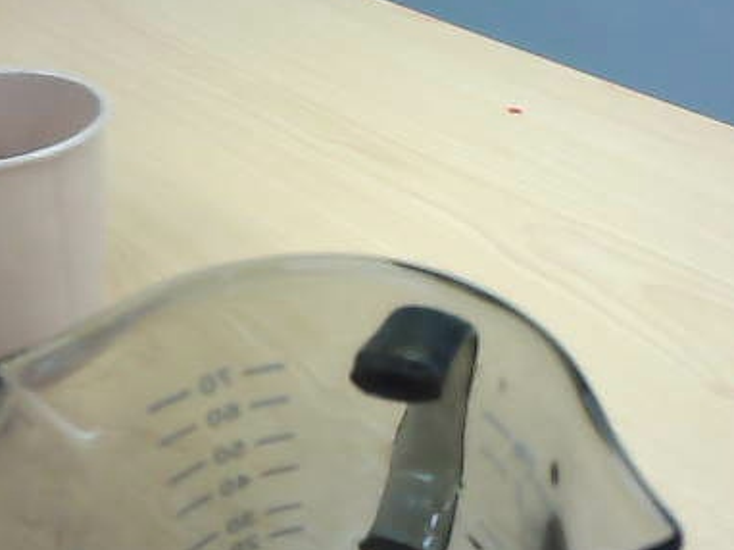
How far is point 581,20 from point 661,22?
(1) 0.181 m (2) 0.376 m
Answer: 1
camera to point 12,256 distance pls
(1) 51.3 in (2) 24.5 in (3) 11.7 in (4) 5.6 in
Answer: 3
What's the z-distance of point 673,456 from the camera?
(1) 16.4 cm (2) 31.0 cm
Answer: 2
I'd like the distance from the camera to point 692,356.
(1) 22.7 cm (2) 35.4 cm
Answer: 2
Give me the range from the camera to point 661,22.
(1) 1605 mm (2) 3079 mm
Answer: 1
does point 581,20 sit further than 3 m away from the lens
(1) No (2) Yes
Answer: 1
